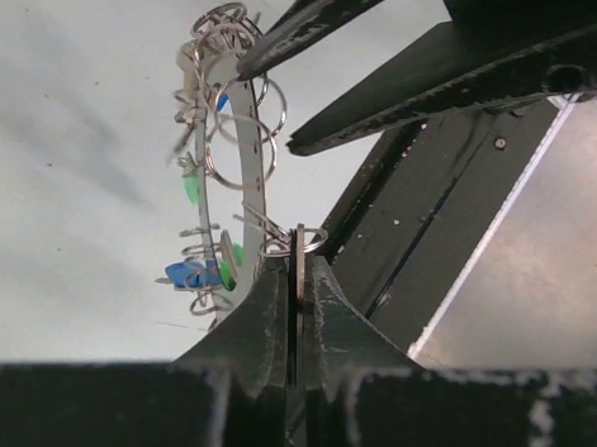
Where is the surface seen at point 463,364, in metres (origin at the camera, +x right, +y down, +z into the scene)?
(0.164, 0.139, 0.547)

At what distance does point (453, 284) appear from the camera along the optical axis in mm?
525

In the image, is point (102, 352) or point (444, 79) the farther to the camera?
point (102, 352)

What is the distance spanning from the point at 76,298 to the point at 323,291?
1.169ft

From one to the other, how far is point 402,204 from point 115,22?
284 millimetres

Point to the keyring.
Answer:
(250,151)

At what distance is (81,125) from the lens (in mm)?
403

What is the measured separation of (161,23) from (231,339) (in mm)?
376

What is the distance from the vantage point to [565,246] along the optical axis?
0.569m

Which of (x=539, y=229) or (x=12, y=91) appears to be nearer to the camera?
(x=12, y=91)

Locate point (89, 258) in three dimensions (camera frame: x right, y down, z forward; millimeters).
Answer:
(-160, 27, 419)

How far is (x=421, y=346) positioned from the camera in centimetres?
52.6

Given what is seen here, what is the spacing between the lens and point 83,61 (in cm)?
39.6

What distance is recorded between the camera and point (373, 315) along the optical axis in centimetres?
50.1

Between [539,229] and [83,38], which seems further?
[539,229]

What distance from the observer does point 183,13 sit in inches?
16.26

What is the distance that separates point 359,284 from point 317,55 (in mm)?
205

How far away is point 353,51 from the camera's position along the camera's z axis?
1.519ft
